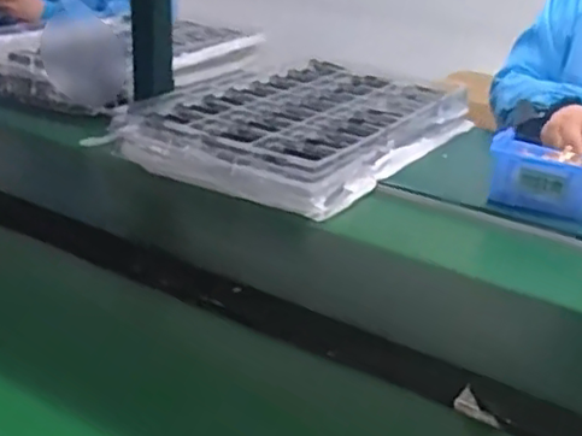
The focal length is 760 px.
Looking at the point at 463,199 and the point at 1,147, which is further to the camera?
the point at 1,147

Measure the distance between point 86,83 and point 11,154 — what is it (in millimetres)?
172

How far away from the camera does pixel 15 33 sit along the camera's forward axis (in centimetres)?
127.4

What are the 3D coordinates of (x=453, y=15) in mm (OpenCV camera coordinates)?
(362, -452, 1682)

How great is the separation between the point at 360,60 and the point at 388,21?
0.105 metres

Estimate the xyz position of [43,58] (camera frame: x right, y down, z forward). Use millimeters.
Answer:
(-405, -262, 1263)

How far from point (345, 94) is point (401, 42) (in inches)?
24.52

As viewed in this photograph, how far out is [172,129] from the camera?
934 mm

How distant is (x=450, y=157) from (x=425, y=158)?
0.042 metres

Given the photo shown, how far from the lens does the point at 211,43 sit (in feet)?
4.269

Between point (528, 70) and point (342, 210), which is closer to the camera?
point (342, 210)

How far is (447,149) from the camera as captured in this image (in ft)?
3.434

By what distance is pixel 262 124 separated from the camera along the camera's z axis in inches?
38.36

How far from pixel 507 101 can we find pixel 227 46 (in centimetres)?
48.7

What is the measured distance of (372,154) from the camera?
3.053 ft

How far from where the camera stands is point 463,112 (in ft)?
3.784

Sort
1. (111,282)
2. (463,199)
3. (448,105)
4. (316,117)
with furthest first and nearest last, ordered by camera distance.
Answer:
(448,105) → (316,117) → (463,199) → (111,282)

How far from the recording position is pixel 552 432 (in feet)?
1.743

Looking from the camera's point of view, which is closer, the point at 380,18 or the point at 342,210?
the point at 342,210

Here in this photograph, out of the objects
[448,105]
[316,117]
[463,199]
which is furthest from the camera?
[448,105]

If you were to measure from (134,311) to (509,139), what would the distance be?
1.630ft

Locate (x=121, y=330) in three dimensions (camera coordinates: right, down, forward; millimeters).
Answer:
(-185, 123, 834)

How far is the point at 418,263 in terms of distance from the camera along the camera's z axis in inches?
32.19
